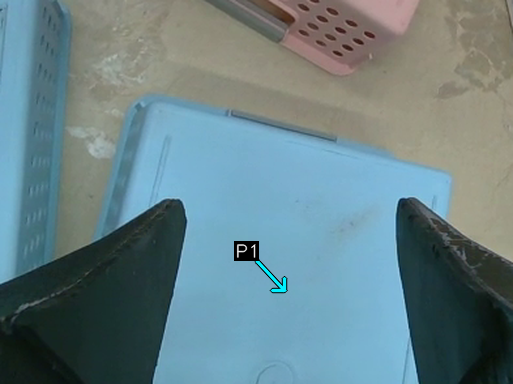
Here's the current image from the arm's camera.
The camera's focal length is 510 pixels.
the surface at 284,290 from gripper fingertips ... 14.1 cm
